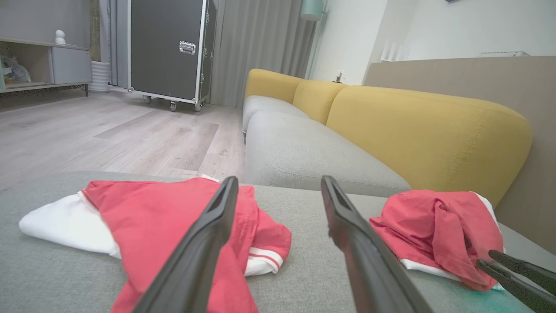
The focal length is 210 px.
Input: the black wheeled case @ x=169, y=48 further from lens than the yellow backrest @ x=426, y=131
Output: yes
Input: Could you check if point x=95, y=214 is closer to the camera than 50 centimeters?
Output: yes
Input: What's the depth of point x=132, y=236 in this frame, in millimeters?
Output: ~202 millimeters
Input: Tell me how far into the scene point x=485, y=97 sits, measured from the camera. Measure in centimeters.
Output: ~88.2 centimeters
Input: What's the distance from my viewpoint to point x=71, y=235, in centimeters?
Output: ~21.5 centimeters
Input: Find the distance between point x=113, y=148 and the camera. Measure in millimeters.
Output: ~1237 millimeters
